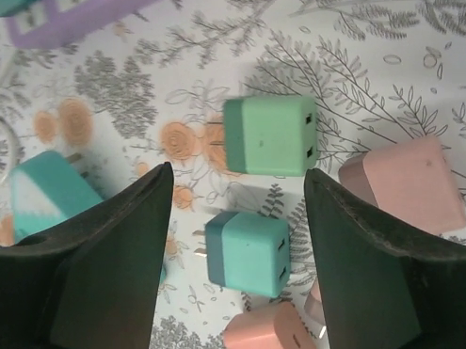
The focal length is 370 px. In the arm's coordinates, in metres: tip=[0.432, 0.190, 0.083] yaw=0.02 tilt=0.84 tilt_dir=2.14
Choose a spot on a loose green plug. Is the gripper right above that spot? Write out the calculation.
Loose green plug: at (269, 135)
Going straight down, the gripper lands at: (284, 152)
Error right in the image ≈ -0.008 m
Error up in the image ≈ 0.008 m
Image right, in the arm's axes = (cos(yaw), sin(yaw)) = (cos(0.02), sin(0.02)) = (1.000, 0.020)
Image up, in the arm's axes = (-sin(yaw), cos(yaw)) = (-0.020, 1.000)
Move = error right · image right + error up · image up = -0.008 · (1.000, 0.020) + 0.008 · (-0.020, 1.000) = (-0.008, 0.008) m
Goal = tip + move = (0.432, 0.190) + (-0.008, 0.008) = (0.424, 0.198) m
Distance to move = √((-0.008)² + 0.008²) = 0.011 m
Lined up (within 0.02 m)? 0.011 < 0.02, so yes
